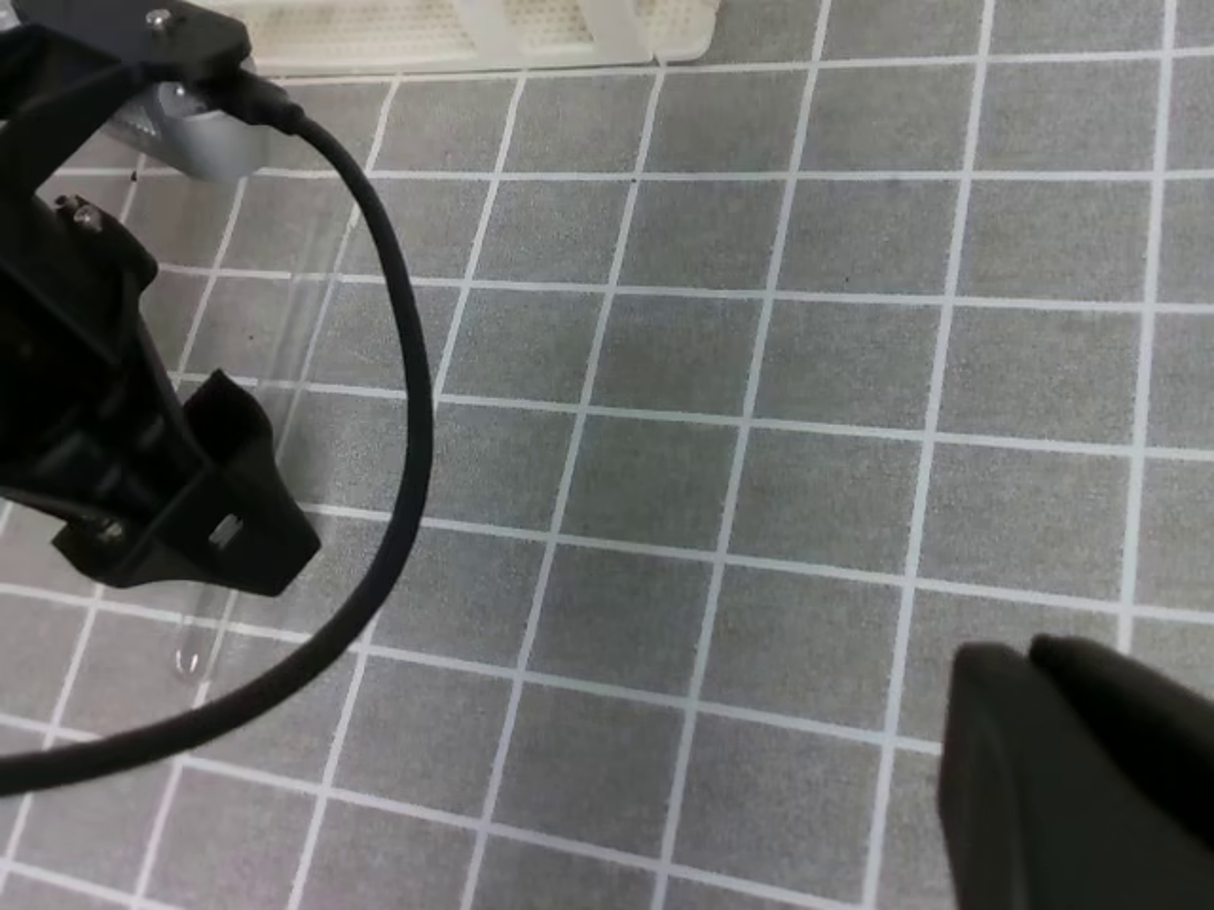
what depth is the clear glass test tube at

363mm.

